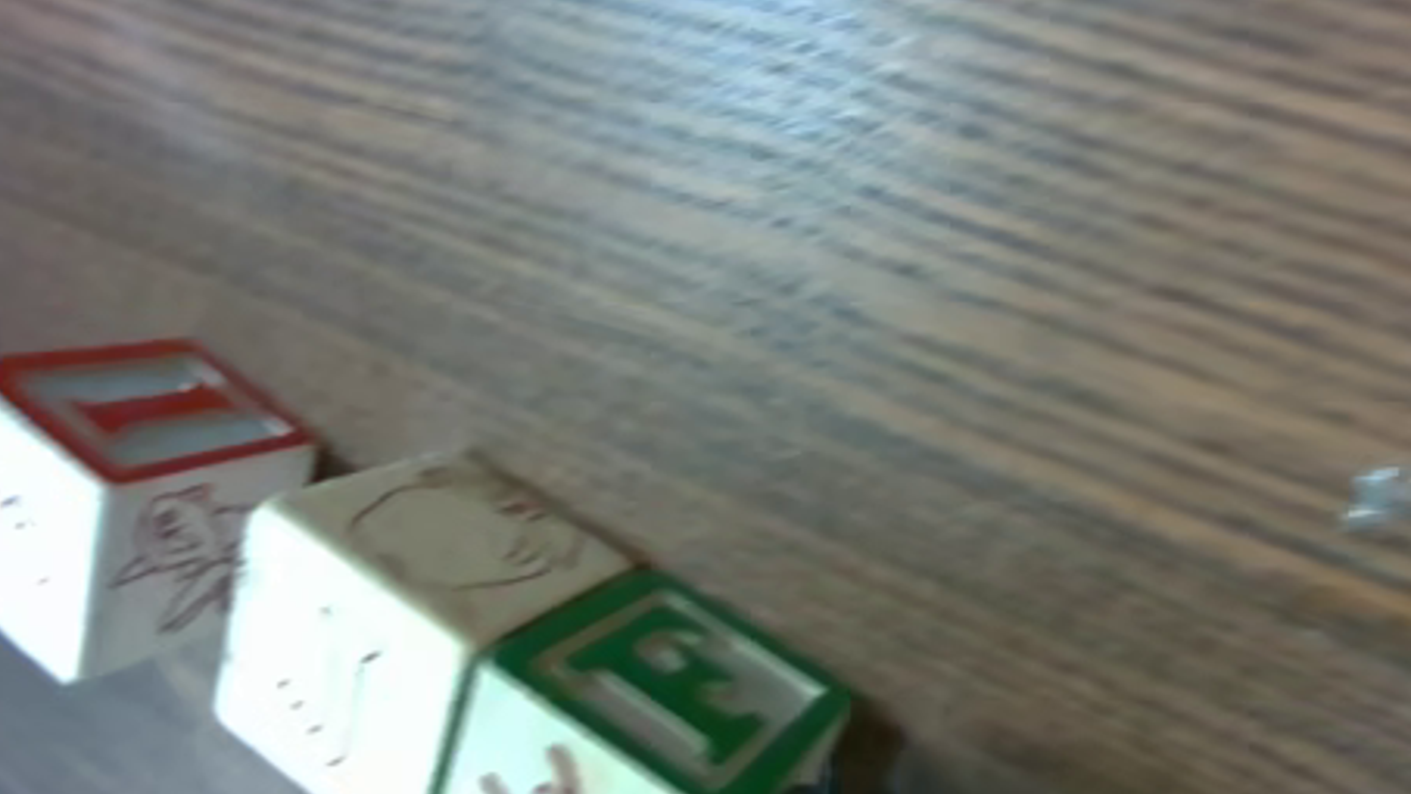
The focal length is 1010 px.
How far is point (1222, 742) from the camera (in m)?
0.10
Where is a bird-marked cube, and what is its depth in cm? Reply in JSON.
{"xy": [113, 446], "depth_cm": 12.1}
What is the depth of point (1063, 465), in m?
0.10
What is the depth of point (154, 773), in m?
0.17
